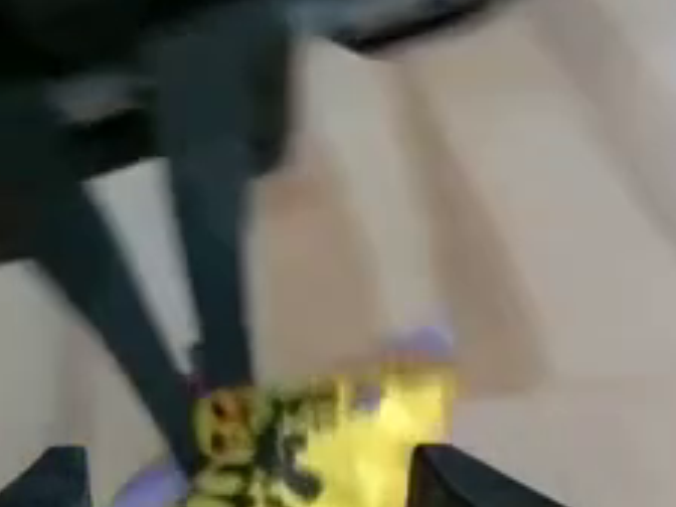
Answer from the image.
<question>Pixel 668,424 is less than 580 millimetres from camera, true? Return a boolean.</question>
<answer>True</answer>
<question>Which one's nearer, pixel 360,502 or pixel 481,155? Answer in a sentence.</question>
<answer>It looks like pixel 360,502 is nearer.</answer>
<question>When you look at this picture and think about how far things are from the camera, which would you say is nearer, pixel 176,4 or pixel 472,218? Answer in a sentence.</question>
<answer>Pixel 176,4 is nearer the lens.</answer>
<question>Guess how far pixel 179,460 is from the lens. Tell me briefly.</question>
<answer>About 163 millimetres from the camera.</answer>
